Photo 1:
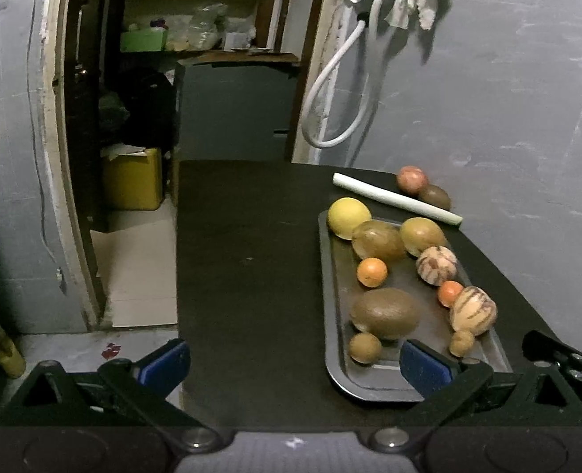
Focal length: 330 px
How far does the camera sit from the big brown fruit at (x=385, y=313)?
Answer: I'd say 11.4 inches.
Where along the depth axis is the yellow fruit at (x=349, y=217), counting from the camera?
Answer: The camera is 16.8 inches from the yellow fruit at (x=349, y=217).
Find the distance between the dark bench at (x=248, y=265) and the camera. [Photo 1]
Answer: Looks like 14.9 inches.
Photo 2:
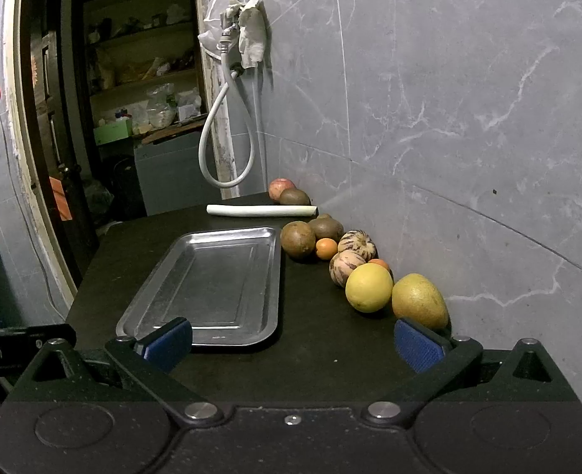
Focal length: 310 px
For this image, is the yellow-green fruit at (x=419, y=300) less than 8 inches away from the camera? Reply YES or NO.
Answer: NO
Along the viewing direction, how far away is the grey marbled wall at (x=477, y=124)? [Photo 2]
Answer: Roughly 9.0 inches from the viewpoint.
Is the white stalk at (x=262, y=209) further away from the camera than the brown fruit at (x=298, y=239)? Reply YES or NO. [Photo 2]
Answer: YES
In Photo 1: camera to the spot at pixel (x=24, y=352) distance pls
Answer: About 35.9 inches from the camera.
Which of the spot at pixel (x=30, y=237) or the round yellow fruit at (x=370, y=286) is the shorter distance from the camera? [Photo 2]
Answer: Closer: the round yellow fruit at (x=370, y=286)
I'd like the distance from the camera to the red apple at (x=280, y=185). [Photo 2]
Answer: Its depth is about 28.6 inches.
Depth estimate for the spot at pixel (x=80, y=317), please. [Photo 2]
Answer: Depth: 15.7 inches.
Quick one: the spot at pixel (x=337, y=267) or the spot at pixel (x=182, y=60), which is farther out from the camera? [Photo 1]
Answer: The spot at pixel (x=182, y=60), I'd say.
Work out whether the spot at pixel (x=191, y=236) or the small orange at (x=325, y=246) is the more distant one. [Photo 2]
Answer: The spot at pixel (x=191, y=236) is deeper.
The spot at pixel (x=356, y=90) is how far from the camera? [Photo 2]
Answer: It's 15.9 inches away.
